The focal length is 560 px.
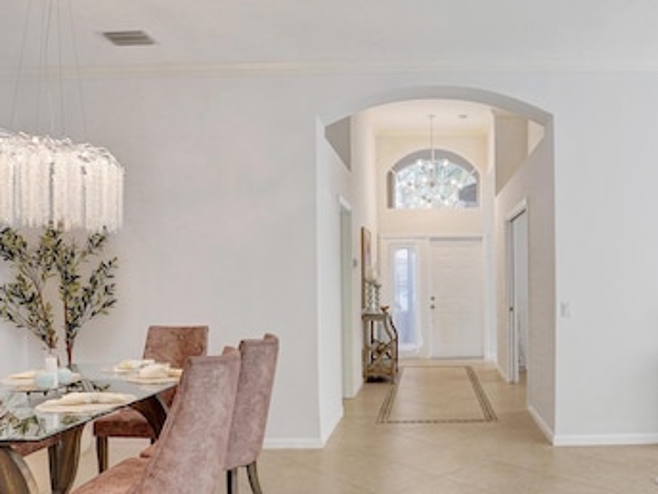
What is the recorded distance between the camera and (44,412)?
254 centimetres

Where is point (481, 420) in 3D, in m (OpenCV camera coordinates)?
(1.41, 1.61, 4.89)

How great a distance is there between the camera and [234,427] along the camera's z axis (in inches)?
114

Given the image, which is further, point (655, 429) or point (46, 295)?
point (46, 295)

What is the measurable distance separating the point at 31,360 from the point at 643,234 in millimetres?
4961

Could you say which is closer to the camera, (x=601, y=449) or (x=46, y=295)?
(x=601, y=449)

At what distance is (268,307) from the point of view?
4.55 metres

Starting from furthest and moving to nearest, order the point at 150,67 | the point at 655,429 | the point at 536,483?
the point at 150,67, the point at 655,429, the point at 536,483

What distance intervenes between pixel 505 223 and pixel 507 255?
0.41m

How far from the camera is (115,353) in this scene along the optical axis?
15.6 feet

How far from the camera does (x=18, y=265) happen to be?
15.8ft

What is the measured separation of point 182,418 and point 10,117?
149 inches

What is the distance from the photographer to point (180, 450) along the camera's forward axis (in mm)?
2259

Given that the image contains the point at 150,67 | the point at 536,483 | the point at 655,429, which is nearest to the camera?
the point at 536,483

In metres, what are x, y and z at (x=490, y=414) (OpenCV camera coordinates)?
(1.56, 1.62, 5.07)

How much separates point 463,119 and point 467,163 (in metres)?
1.07

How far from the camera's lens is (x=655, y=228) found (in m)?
4.01

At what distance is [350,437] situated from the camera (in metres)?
4.58

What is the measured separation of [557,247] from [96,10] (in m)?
3.49

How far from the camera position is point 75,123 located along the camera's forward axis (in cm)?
496

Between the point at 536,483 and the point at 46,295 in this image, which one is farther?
the point at 46,295

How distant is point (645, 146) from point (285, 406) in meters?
3.50

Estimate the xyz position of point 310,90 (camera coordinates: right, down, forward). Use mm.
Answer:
(-99, -1209, 4592)
